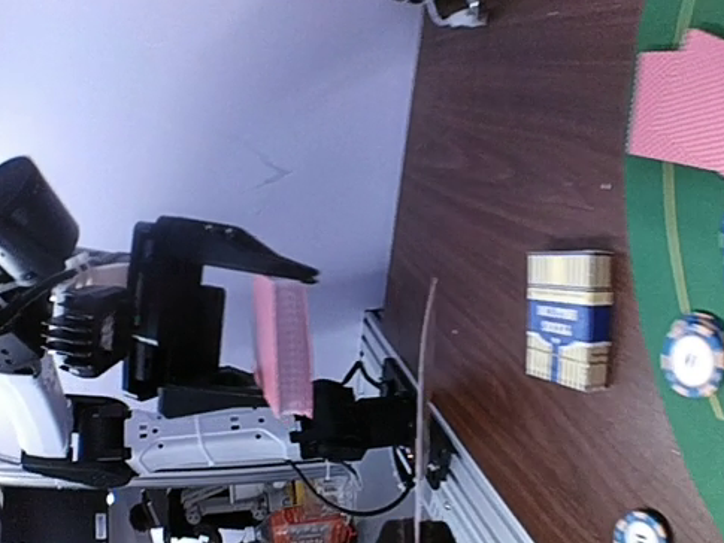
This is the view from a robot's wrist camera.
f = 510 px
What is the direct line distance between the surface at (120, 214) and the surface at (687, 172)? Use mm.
652
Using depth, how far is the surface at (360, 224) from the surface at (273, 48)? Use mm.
276
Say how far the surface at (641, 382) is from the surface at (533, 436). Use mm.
129
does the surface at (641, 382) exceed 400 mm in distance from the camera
no
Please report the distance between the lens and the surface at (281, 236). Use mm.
709
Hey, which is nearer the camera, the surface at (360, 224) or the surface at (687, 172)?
surface at (687, 172)
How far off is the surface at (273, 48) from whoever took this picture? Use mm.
600
